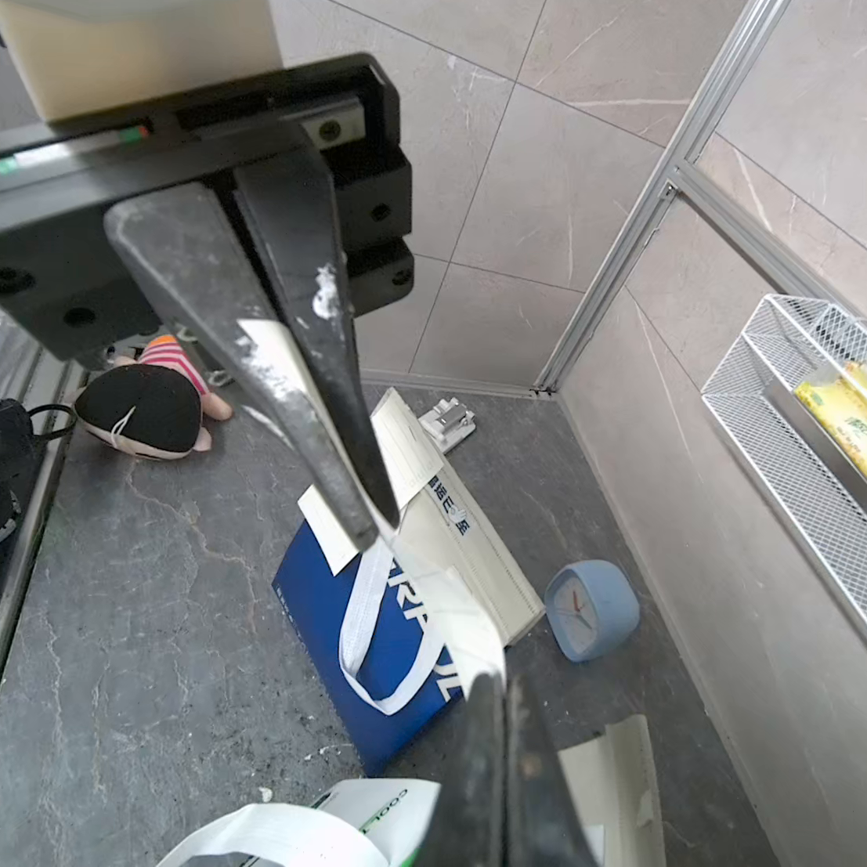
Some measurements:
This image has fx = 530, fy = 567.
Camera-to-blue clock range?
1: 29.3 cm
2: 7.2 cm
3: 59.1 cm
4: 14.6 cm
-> 3
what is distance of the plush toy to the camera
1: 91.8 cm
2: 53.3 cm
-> 2
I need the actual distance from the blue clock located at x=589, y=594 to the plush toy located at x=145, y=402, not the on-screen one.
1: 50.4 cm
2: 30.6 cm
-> 1
